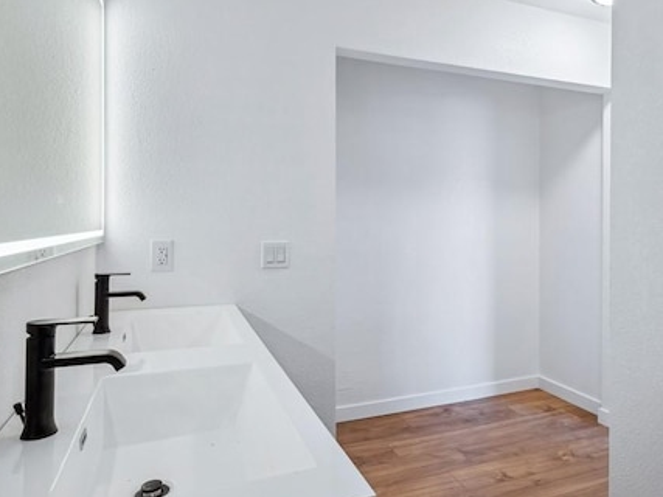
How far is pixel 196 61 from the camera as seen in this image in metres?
1.88

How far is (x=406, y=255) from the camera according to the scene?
9.90 ft

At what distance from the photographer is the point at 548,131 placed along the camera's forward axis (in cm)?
316

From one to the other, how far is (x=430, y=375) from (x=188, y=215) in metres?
1.97

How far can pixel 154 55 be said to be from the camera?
1833mm

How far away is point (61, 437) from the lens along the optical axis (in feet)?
2.57

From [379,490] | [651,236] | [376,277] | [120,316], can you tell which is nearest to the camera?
[651,236]

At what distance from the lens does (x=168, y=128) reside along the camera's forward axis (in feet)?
6.12

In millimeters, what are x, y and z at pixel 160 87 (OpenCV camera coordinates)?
(-645, -620, 1849)

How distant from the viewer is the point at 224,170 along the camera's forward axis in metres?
1.93

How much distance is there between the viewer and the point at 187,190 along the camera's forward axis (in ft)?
6.23

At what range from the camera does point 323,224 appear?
2079mm

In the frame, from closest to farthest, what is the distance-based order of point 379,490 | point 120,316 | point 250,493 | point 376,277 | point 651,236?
point 250,493, point 651,236, point 120,316, point 379,490, point 376,277

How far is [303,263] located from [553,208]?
205cm

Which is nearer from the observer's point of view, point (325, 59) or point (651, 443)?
point (651, 443)

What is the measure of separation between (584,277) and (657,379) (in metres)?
1.99

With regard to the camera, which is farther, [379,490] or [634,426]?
[379,490]

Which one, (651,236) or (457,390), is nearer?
(651,236)

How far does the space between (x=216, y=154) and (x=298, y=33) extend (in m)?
0.63

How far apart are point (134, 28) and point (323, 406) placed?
5.56 feet

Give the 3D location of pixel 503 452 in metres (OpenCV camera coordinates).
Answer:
(0.92, 1.08, 2.47)

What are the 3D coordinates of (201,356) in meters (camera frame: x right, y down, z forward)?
(-0.30, 0.25, 1.17)

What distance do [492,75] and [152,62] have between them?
166 centimetres
